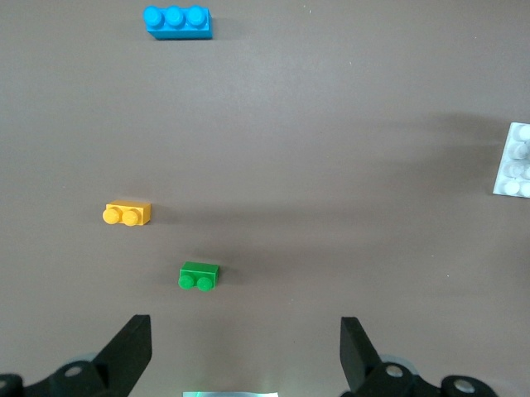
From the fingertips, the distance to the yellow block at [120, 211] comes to 0.441 metres.
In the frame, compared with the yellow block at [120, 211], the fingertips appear lower.
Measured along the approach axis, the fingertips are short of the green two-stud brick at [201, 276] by 0.392 metres.
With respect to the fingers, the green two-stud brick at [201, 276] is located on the left.
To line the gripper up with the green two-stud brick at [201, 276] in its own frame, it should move 0.106 metres to the left and 0.104 metres down.
